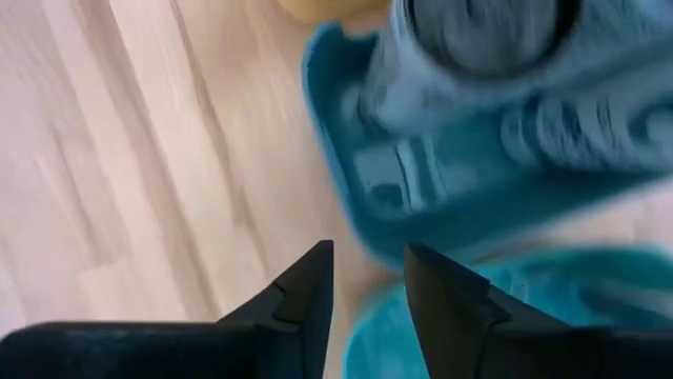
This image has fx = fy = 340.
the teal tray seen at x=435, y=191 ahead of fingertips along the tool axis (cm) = 14.6
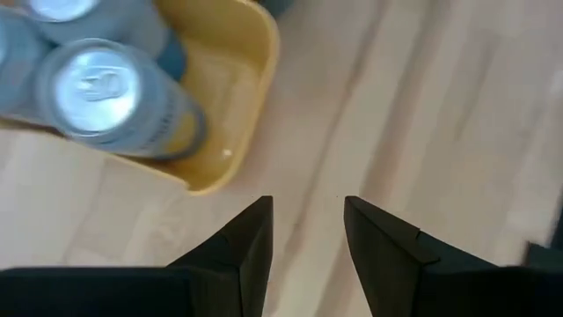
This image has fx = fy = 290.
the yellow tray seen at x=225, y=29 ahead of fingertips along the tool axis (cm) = 16.9
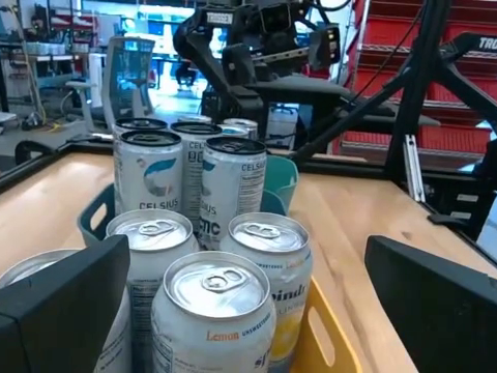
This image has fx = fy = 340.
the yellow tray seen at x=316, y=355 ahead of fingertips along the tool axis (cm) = 7.0
